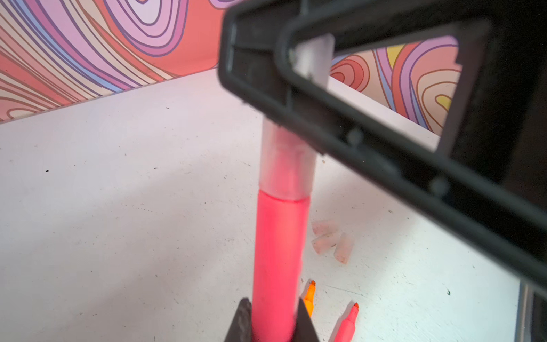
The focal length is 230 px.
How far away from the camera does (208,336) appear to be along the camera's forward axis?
0.221 meters

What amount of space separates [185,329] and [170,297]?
0.034m

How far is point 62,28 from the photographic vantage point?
1.287 feet

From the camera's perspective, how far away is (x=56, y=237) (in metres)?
0.261

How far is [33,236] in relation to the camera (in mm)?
257

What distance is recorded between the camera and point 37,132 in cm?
36.5

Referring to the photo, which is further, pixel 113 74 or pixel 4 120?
pixel 113 74

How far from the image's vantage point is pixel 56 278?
0.762 feet

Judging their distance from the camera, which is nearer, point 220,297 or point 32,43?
point 220,297

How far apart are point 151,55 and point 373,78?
57.6cm

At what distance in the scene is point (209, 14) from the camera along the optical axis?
1.874 ft

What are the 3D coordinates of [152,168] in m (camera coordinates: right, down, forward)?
(-0.187, -0.003, 0.356)

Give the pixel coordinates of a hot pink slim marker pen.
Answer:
[278, 249]

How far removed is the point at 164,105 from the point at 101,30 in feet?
0.529

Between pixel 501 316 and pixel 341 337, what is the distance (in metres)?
0.216

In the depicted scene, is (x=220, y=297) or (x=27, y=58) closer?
(x=220, y=297)

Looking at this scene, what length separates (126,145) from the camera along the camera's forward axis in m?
0.378

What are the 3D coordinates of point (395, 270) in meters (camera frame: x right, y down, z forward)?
(0.158, 0.122, 0.304)
